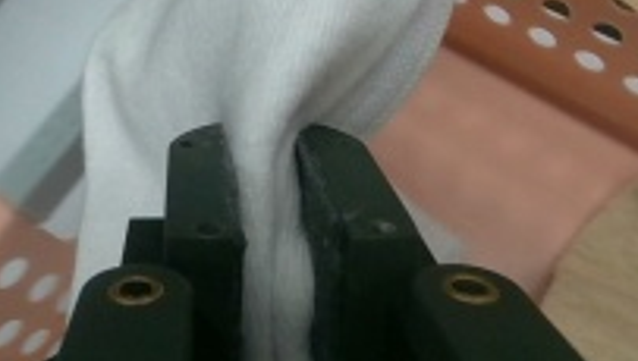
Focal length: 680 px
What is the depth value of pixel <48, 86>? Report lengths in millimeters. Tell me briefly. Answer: 252 millimetres from the camera.
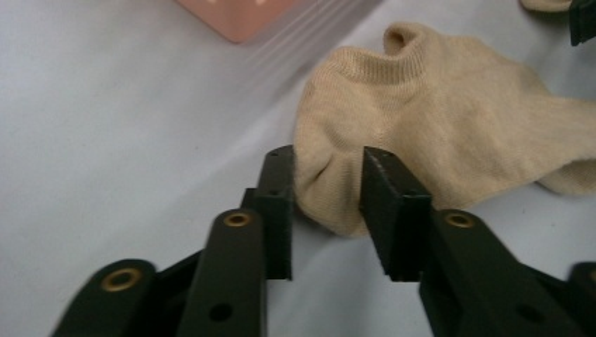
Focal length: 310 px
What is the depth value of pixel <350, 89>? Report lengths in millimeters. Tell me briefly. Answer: 105 millimetres from the camera.
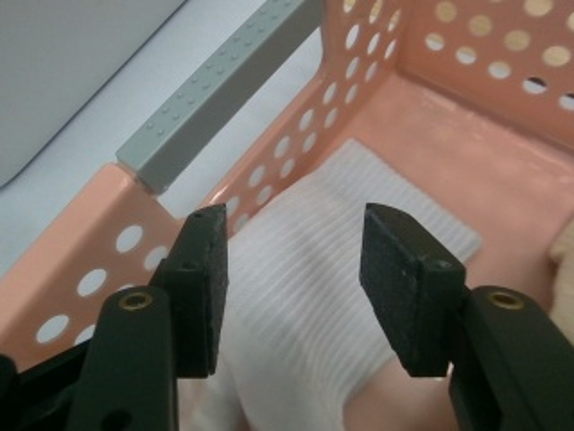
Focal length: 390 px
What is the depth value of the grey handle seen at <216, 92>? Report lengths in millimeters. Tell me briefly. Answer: 104 millimetres from the camera.
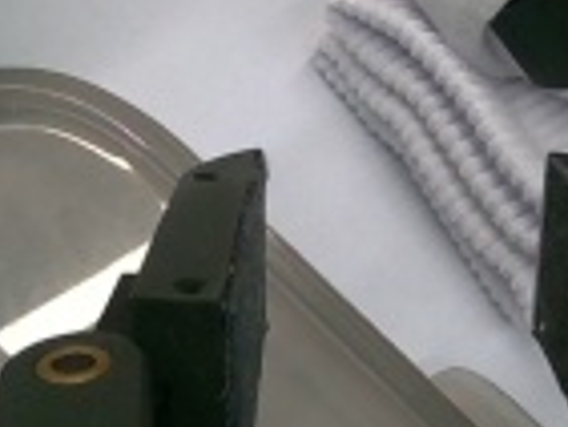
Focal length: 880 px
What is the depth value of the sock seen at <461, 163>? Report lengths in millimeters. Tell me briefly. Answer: 158 millimetres from the camera.
